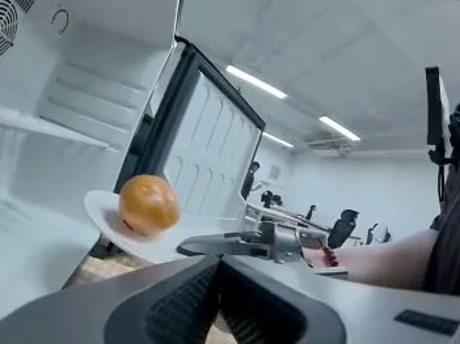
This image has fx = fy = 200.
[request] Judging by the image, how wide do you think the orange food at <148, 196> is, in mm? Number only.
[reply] 66
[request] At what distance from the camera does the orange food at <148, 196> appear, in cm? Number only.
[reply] 21.1
